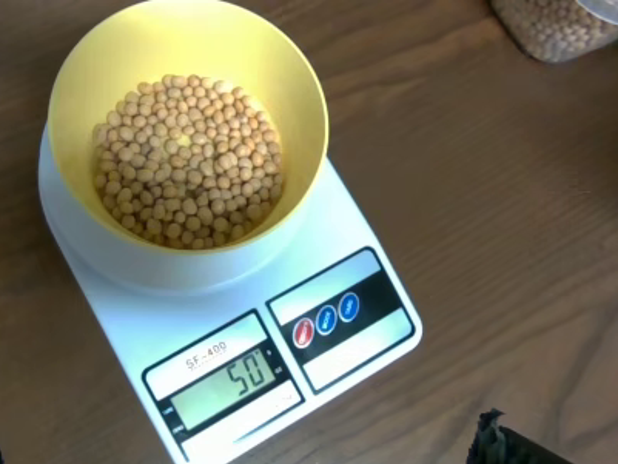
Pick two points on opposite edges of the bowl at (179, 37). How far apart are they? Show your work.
True size: about 11.8 cm
Edges: (48, 129), (327, 129)
Apparent size = 327 - 48 = 279 px
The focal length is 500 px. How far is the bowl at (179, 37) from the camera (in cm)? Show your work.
Depth = focal length * true size / apparent size = 500 * 11.8 / 279 = 21.1 cm
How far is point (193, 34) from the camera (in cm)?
23.3
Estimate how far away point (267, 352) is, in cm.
25.8
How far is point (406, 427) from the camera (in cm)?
27.6
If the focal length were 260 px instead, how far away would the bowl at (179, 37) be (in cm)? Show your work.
Depth = focal length * true size / apparent size = 260 * 11.8 / 279 = 11.0 cm
